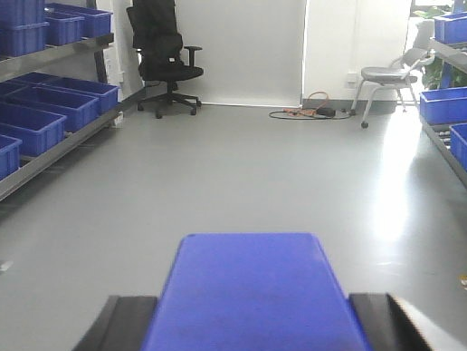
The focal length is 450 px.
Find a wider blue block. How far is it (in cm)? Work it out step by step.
Location: (256, 348)
Opposite edges: (147, 334), (363, 334)
Apparent size = 363 - 147 = 216 px
True size ≈ 4.1 cm
Depth = focal length * true size / apparent size = 450 * 4.1 / 216 = 8.5 cm
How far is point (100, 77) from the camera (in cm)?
371.1
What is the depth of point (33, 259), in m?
1.988
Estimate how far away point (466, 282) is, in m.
1.825
